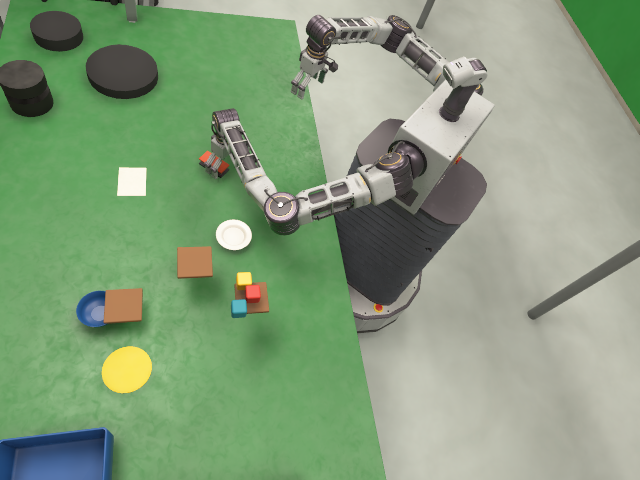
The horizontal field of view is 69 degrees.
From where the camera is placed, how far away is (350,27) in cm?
153.8

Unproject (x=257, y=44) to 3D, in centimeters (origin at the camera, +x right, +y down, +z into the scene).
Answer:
(-28.2, -88.1, 211.7)

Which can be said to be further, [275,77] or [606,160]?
[606,160]

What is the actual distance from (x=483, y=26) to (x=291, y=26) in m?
2.524

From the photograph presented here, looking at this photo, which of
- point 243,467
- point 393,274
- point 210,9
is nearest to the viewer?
point 243,467

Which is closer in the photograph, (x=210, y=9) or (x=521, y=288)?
(x=521, y=288)

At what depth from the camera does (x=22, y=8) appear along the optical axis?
6.291 ft

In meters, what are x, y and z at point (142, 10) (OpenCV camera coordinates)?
(-0.781, -1.009, 2.067)

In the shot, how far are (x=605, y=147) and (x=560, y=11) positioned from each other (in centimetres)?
173.9

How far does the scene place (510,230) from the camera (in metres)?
2.933

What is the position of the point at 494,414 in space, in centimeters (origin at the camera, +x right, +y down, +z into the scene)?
(85.5, 85.5, 230.2)

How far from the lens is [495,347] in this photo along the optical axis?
2491mm

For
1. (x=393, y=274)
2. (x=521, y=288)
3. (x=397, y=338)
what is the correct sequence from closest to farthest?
(x=393, y=274)
(x=397, y=338)
(x=521, y=288)

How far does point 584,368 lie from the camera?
8.347ft

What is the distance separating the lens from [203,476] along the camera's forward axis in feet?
4.004

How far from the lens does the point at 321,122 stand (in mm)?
3051

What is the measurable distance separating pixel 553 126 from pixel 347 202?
284.6 centimetres

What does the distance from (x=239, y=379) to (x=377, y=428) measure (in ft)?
3.393

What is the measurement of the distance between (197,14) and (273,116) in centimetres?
67.2

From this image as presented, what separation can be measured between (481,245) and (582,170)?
119.2cm

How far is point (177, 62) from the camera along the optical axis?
1953 mm

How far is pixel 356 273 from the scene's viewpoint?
2.107 meters

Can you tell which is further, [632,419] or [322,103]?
[322,103]
